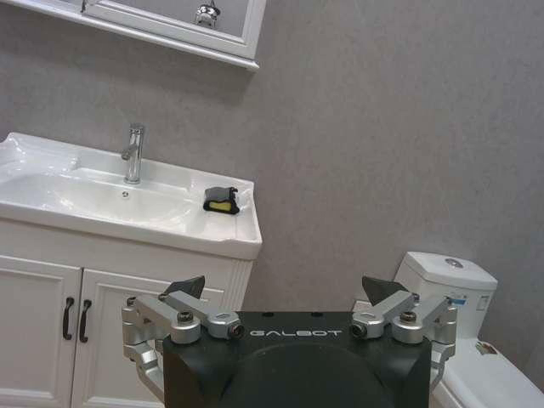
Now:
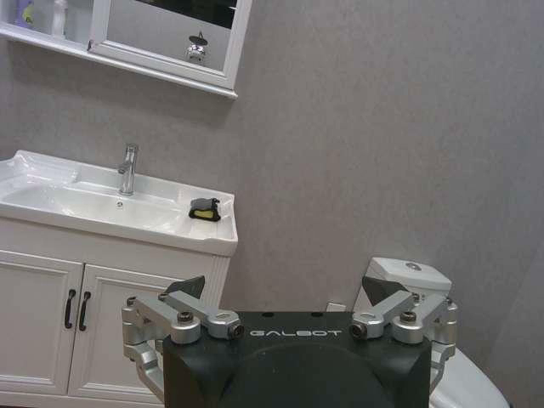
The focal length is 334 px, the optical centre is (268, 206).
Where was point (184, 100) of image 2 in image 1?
[196, 73]
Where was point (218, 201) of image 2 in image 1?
[235, 190]
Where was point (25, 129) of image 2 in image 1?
[14, 108]
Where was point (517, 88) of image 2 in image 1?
out of view
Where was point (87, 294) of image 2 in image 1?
[88, 303]
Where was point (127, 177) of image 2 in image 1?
[133, 163]
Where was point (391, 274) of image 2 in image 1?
[428, 272]
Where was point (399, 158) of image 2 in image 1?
[443, 140]
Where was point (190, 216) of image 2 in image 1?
[205, 208]
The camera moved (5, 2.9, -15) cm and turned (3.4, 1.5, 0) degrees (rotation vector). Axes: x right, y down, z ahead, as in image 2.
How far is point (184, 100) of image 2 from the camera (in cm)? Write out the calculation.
Same point in image 1: (196, 73)
Lens distortion: small
Without the rotation = (196, 73) rotated by (-3.4, -1.5, 0) degrees = (188, 95)
Disparity in y = 95 - 100 = -5 px, too small to triangulate
Estimated depth: about 117.2 cm
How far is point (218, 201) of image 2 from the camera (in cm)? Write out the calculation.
Same point in image 1: (235, 190)
Lens distortion: small
Without the rotation = (235, 190) rotated by (-3.4, -1.5, 0) degrees = (226, 210)
Disparity in y = 210 - 201 = 9 px, too small to triangulate
Estimated depth: about 117.6 cm
